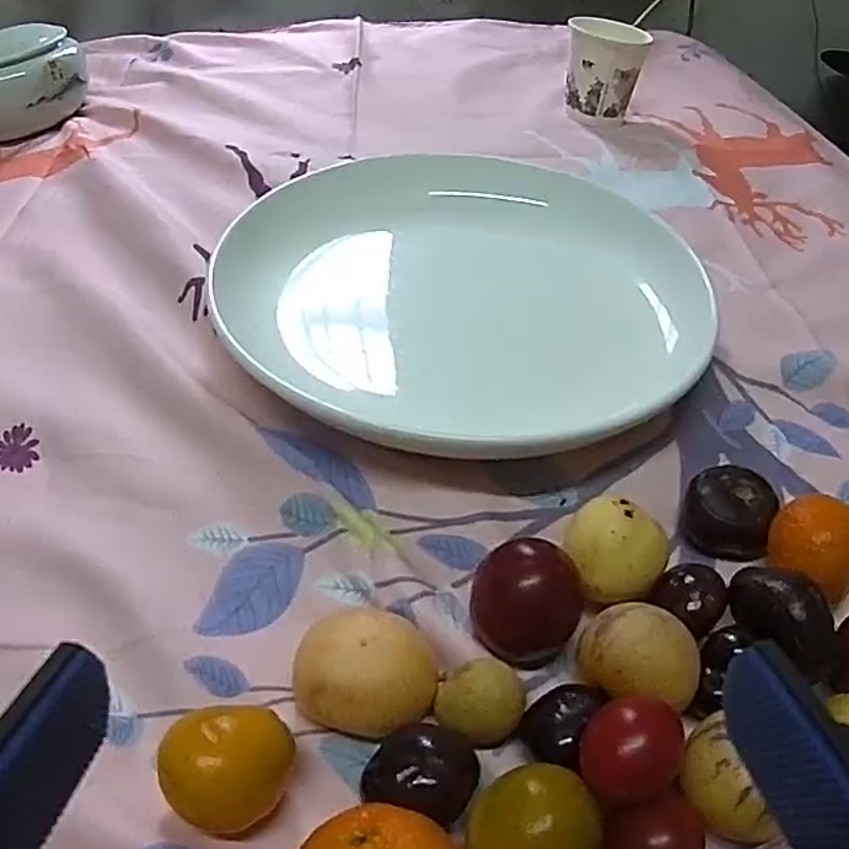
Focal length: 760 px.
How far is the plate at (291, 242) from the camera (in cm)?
37.3
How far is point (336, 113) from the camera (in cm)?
59.5
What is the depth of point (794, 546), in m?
0.252
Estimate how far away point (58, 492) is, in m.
0.301
